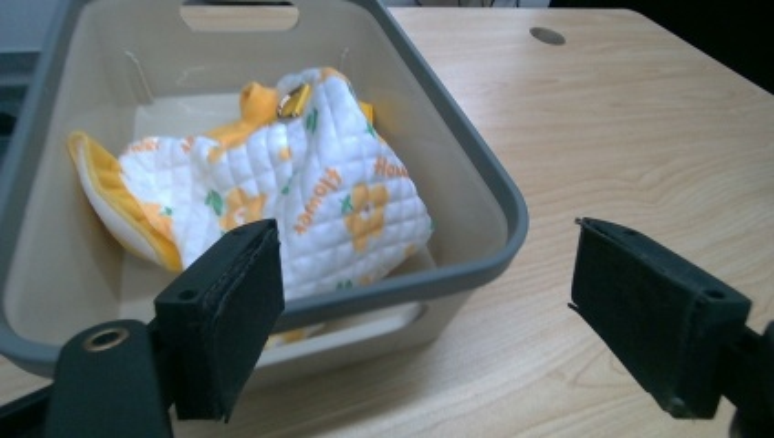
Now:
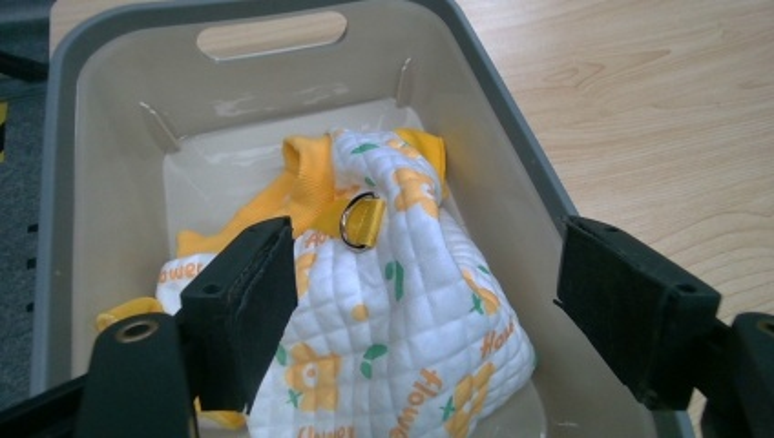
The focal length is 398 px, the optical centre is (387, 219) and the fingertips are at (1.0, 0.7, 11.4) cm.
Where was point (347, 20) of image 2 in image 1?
[300, 12]
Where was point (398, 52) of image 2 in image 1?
[339, 42]
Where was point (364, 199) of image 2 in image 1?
[296, 91]
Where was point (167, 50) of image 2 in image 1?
[154, 12]
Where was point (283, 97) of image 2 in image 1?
[245, 71]
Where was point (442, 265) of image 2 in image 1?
[346, 101]
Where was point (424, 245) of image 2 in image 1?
[334, 92]
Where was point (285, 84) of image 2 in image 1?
[248, 59]
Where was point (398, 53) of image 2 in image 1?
[339, 43]
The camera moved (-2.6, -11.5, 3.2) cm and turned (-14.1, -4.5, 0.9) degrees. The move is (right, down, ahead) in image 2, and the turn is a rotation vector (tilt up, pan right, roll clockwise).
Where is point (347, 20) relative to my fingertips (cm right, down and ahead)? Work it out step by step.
Match in image 1: (300, 12)
Lens distortion: small
Corrected for the turn = (300, 12) rotated by (14.1, 4.5, -0.9) degrees = (315, -128)
Shift in y = -128 - 20 = -148 px
Pixels from centre = -128 - 219 = -347 px
Depth = (focal length * move down - pixels from centre * move ahead) / shift = (398 * (-11.5) - (-347) * 3.2) / (-148) = (-4577 - (-1110.4)) / (-148) = -3466.6 / (-148) = 23.4 cm
Right of the camera = (x - centre x) * depth / focal length = (347 - 387) * 23.4 / 398 = -2.4 cm
Down from the camera = (y - centre y) * depth / focal length = (20 - 219) * 23.4 / 398 = -11.7 cm
Offset = (right, down, depth) - fingertips = (-2.4, -11.7, 23.4) - (1.0, 0.7, 11.4) = (-3.4, -12.4, 12.0) cm
Would closing now pinch that exact spot? no
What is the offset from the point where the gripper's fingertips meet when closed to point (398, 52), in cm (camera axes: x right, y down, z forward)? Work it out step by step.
Match in image 1: (339, 42)
Lens distortion: small
Corrected for the turn = (339, 42) rotated by (14.1, 4.5, -0.9) degrees = (361, -90)
Shift in y = -90 - 52 = -142 px
Pixels from centre = -90 - 219 = -309 px
Depth = (focal length * move down - pixels from centre * move ahead) / shift = (398 * (-11.5) - (-309) * 3.2) / (-142) = (-4577 - (-988.8)) / (-142) = -3588.2 / (-142) = 25.3 cm
Right of the camera = (x - centre x) * depth / focal length = (398 - 387) * 25.3 / 398 = 0.7 cm
Down from the camera = (y - centre y) * depth / focal length = (52 - 219) * 25.3 / 398 = -10.6 cm
Offset = (right, down, depth) - fingertips = (0.7, -10.6, 25.3) - (1.0, 0.7, 11.4) = (-0.3, -11.3, 13.9) cm
Would closing now pinch that exact spot? no
